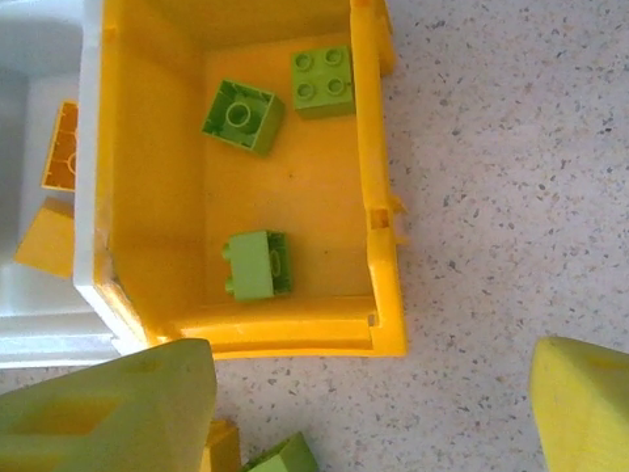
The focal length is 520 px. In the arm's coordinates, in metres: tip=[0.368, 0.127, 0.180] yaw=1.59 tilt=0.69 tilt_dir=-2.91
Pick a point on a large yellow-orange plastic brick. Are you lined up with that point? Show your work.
Large yellow-orange plastic brick: pixel (45, 248)
Where the gripper would land if lowered vertically: (427, 313)
Gap right in the image ≈ -0.198 m
Gap up in the image ≈ 0.034 m
Image right, in the arm's axes = (cos(yaw), sin(yaw)) = (cos(1.59), sin(1.59)) = (-0.019, 1.000)
Image up, in the arm's axes = (-sin(yaw), cos(yaw)) = (-1.000, -0.019)
Move = gap right × image right + gap up × image up = -0.198 × (-0.019, 1.000) + 0.034 × (-1.000, -0.019) = (-0.030, -0.199) m
Goal = tip + move = (0.368, 0.127) + (-0.030, -0.199) = (0.338, -0.072) m
Length of the move = √((-0.030)² + (-0.199)²) = 0.201 m
Lined up (within 0.02 m)? 0.201 ≥ 0.02, so no
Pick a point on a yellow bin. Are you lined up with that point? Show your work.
Yellow bin: pixel (197, 19)
Where the gripper would land if lowered vertically: (427, 313)
Gap right in the image ≈ -0.107 m
Gap up in the image ≈ 0.145 m
Image right, in the arm's axes = (cos(yaw), sin(yaw)) = (cos(1.59), sin(1.59)) = (-0.019, 1.000)
Image up, in the arm's axes = (-sin(yaw), cos(yaw)) = (-1.000, -0.019)
Move = gap right × image right + gap up × image up = -0.107 × (-0.019, 1.000) + 0.145 × (-1.000, -0.019) = (-0.143, -0.110) m
Goal = tip + move = (0.368, 0.127) + (-0.143, -0.110) = (0.225, 0.017) m
Length of the move = √((-0.143)² + (-0.110)²) = 0.180 m
Lined up (within 0.02 m)? 0.180 ≥ 0.02, so no
